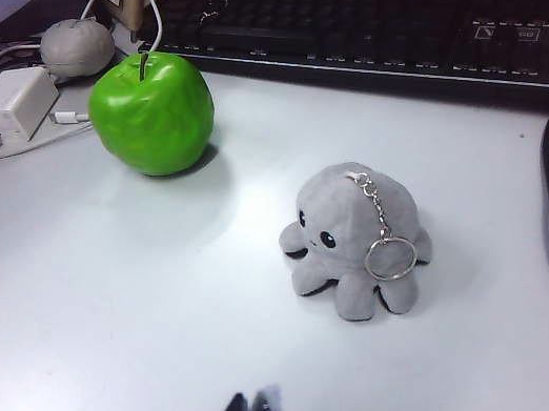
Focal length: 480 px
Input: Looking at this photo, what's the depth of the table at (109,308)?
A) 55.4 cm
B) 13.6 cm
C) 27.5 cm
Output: C
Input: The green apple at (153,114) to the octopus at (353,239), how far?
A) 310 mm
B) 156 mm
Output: B
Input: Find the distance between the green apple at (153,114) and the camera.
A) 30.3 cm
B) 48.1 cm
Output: A
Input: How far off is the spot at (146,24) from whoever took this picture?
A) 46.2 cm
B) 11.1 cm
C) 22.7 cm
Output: A
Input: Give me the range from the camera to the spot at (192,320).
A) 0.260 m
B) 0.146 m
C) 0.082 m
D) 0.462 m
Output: A
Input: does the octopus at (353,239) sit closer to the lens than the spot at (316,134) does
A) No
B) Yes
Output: B
